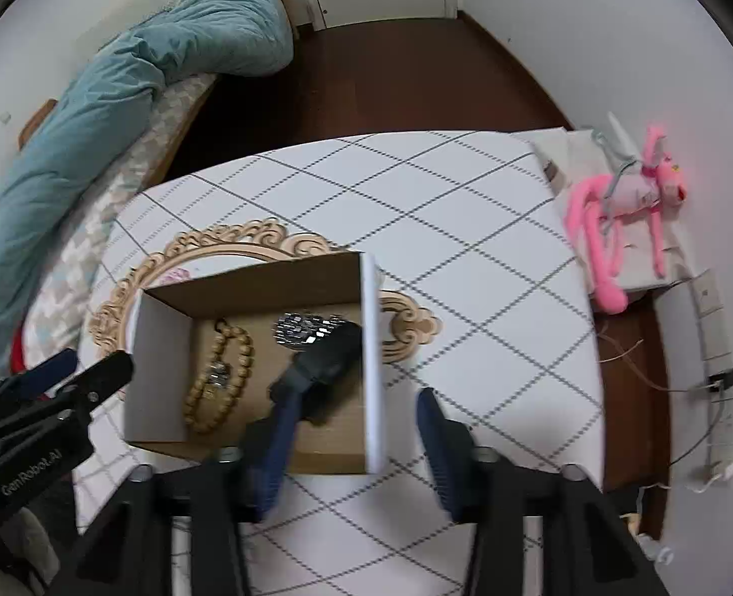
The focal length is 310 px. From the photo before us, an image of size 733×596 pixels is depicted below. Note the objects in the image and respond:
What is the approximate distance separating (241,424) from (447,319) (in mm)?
178

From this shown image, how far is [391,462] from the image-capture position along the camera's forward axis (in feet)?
0.63

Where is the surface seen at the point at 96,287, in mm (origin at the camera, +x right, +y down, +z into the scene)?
(-366, -21, 302)

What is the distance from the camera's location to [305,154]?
1.023 ft

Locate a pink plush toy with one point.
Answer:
[624, 201]

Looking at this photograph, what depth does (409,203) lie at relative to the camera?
0.877ft

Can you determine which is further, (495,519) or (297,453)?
(297,453)

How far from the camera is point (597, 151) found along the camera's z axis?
0.53 m

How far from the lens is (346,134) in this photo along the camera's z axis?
0.94 meters

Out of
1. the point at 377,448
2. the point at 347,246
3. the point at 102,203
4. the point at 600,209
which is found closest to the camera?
the point at 377,448

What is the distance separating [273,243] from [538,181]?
0.868ft

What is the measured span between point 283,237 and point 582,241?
1.735ft

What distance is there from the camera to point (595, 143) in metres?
0.54

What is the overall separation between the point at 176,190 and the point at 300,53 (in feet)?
5.11

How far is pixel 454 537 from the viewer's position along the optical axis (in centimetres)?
16.4

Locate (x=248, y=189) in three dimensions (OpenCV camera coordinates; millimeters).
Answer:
(-127, -120, 306)

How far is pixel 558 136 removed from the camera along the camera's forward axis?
55.1cm

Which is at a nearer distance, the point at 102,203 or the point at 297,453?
the point at 297,453
